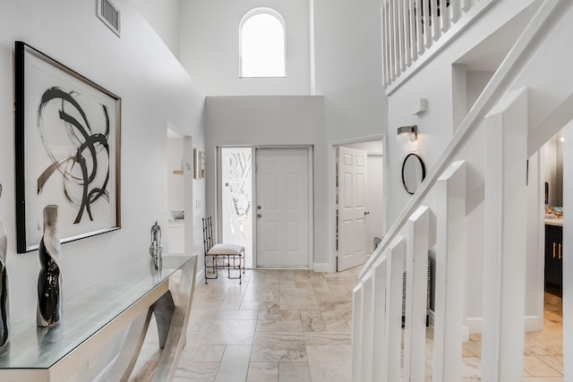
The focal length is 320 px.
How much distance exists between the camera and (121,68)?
7.95 feet

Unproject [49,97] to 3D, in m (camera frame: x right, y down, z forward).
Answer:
(-1.23, -0.49, 1.67)

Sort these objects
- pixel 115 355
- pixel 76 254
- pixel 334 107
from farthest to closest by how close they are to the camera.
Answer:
pixel 334 107 > pixel 115 355 > pixel 76 254

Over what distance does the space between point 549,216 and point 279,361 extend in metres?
3.96

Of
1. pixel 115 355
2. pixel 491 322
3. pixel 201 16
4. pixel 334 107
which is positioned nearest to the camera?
pixel 491 322

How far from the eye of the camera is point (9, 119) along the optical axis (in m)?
1.43

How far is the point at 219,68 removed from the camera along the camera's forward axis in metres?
6.11

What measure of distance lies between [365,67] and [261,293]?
3.24 metres

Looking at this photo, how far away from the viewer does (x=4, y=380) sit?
0.98 m

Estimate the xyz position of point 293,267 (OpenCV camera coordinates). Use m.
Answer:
(0.11, 1.26, 5.24)

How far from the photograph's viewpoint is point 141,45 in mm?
2760

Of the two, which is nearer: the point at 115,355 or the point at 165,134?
the point at 115,355

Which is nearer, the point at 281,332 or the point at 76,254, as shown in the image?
the point at 76,254

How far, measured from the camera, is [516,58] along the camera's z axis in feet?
1.66

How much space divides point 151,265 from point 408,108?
286 centimetres

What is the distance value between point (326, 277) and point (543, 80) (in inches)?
176

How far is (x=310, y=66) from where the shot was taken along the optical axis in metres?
6.04

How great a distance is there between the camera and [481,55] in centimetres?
238

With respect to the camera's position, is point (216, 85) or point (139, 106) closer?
point (139, 106)

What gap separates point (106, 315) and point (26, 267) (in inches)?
19.2

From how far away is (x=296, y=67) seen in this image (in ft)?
20.0

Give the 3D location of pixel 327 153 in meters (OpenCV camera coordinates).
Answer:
(0.63, -0.58, 4.98)

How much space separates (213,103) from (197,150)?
105 cm
